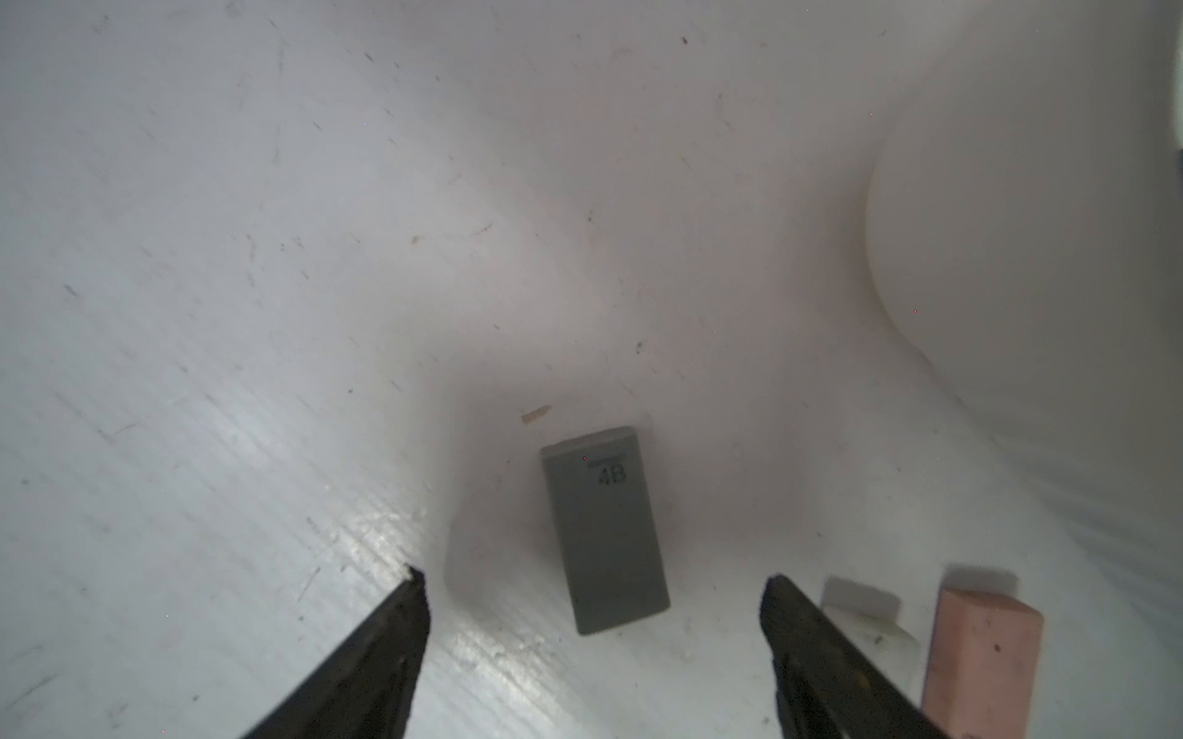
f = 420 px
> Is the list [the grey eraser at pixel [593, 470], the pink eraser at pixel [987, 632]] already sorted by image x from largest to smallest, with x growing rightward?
No.
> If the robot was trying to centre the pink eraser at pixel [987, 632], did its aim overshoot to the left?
Yes.
